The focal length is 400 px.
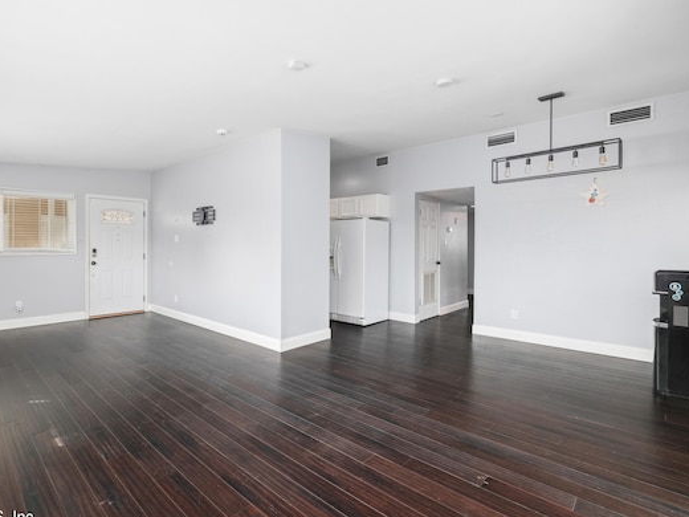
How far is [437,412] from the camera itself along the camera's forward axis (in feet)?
10.5

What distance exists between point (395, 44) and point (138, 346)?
459 cm

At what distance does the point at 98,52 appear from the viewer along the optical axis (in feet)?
9.04

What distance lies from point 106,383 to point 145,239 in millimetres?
4536

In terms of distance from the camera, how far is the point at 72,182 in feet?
21.5

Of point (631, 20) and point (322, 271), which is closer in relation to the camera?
point (631, 20)

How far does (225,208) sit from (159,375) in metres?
2.63

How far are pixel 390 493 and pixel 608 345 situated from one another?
3818 mm

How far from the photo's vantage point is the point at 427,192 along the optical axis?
6369 mm

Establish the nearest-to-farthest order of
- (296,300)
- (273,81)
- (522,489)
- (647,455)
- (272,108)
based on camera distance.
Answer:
(522,489) < (647,455) < (273,81) < (272,108) < (296,300)

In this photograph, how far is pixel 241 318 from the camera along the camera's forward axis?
5.43 m

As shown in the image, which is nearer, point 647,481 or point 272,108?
point 647,481

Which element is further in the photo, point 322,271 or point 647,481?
point 322,271

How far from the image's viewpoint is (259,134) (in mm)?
5052

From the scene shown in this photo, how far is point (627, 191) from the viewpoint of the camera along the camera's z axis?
15.3 feet

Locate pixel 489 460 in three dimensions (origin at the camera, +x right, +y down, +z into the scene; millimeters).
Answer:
(889, 1254, 2536)

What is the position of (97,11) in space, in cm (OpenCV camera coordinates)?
(-149, -149, 227)

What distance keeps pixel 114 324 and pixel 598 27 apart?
23.3 feet

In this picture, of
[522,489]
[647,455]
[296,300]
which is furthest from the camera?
[296,300]

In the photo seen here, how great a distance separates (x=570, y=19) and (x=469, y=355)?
135 inches

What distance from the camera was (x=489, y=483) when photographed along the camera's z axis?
7.54 ft

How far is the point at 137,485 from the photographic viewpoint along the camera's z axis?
215 cm

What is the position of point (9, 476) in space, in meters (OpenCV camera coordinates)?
(-1.98, 1.29, 2.18)
